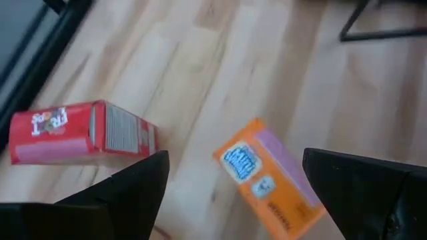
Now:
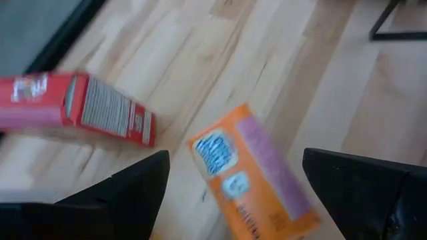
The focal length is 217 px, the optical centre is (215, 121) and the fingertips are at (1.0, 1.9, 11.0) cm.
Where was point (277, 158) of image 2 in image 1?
[293, 161]
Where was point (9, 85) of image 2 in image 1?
[26, 121]
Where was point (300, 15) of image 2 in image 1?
[278, 21]
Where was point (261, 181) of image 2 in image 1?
[284, 182]
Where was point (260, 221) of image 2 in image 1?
[287, 213]
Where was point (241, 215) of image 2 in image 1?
[271, 210]
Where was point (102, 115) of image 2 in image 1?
[119, 137]
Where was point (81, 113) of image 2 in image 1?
[105, 138]
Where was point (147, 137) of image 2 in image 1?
[153, 149]
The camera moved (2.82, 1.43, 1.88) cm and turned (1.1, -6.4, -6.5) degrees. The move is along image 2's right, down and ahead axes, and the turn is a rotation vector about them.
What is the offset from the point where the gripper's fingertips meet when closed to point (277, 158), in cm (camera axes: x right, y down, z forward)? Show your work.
Same point in image 1: (293, 161)
Lens distortion: small
Without the rotation = (293, 161) rotated by (-1.1, 6.4, 6.5) degrees = (316, 178)
Shift in x = 316 − 277 = 39 px
Pixels from centre = 316 − 215 = 101 px
Depth = (focal length × move right − pixels from centre × move ahead) / shift = (217 × 2.82 − 101 × 1.88) / 39 = (611.94 − 189.88) / 39 = 422.06 / 39 = 10.8 cm
Right of the camera = (x − centre x) × depth / focal length = (277 − 215) × 10.8 / 217 = 3.1 cm
Down from the camera = (y − centre y) × depth / focal length = (158 − 121) × 10.8 / 217 = 1.8 cm
Offset = (right, down, depth) − fingertips = (3.1, 1.8, 10.8) − (1.0, 1.9, 11.0) = (2.1, -0.1, -0.2) cm
Between the fingers? maybe
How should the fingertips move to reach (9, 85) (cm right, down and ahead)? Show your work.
Same point in image 1: (26, 121)
Lens distortion: small
Without the rotation = (26, 121) rotated by (-1.1, 6.4, 6.5) degrees = (66, 107)
Shift in x = 66 − 9 = 57 px
Pixels from centre = 66 − 215 = -149 px
Depth = (focal length × move right − pixels from centre × move ahead) / shift = (217 × 2.82 − (-149) × 1.88) / 57 = (611.94 − (-280.12)) / 57 = 892.06 / 57 = 15.7 cm
Right of the camera ≈ -15.2 cm
Down from the camera ≈ -2.6 cm
Offset = (right, down, depth) − fingertips = (-15.2, -2.6, 15.7) − (1.0, 1.9, 11.0) = (-16.2, -4.5, 4.7) cm
Between the fingers? no
